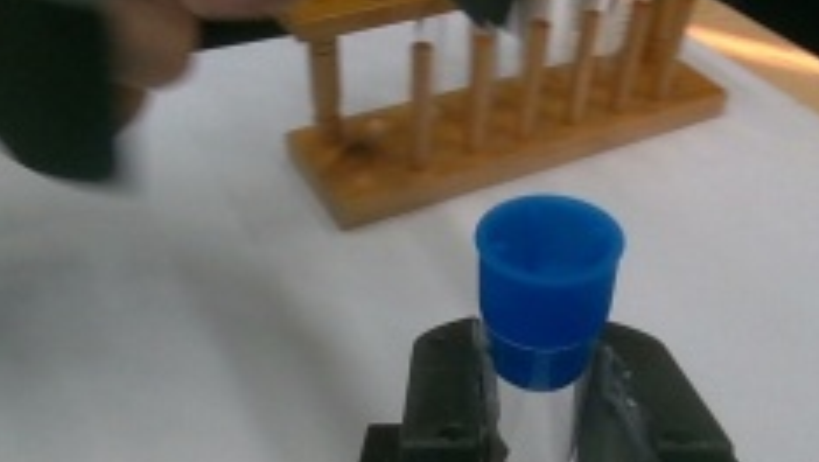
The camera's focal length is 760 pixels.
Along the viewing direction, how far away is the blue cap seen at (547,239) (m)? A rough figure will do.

0.07 metres

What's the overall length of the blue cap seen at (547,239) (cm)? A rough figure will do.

2 centimetres

